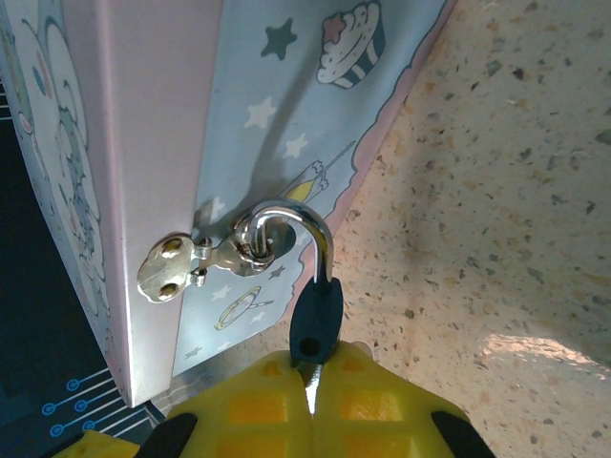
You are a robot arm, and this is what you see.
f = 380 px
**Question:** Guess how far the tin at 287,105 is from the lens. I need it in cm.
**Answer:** 6.8

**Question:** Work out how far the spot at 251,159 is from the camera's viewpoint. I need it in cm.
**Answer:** 7.2

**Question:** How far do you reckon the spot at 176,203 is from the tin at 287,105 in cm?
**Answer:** 2.7

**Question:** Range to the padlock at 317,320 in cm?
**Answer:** 8.5

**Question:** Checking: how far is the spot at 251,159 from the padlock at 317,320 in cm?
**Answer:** 3.9

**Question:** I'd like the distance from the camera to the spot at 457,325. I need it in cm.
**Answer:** 10.6

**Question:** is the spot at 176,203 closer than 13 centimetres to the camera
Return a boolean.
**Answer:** True

